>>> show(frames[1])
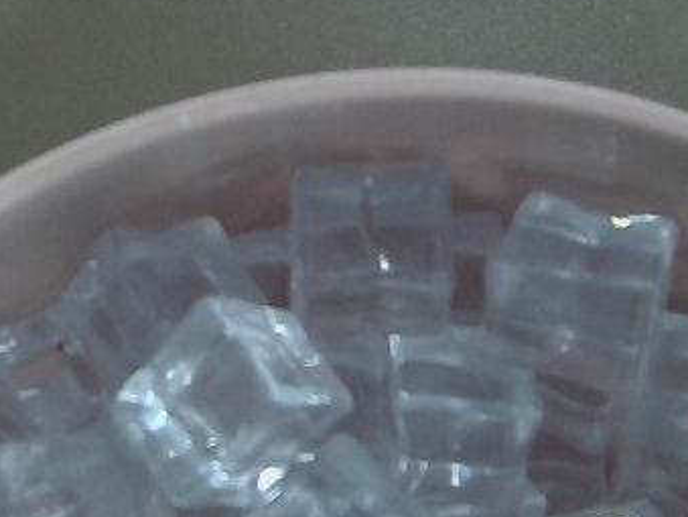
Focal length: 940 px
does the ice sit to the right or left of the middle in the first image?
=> Left
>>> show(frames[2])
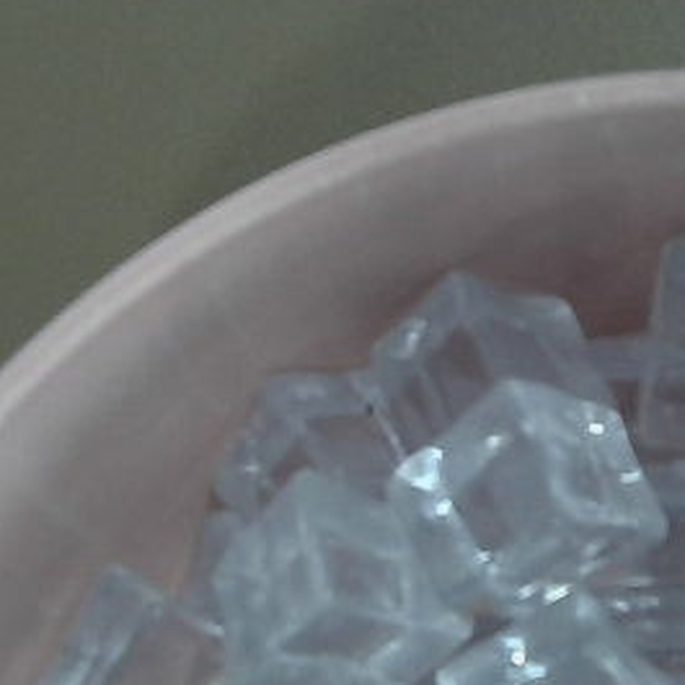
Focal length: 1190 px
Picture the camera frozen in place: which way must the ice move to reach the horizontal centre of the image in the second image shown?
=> Left
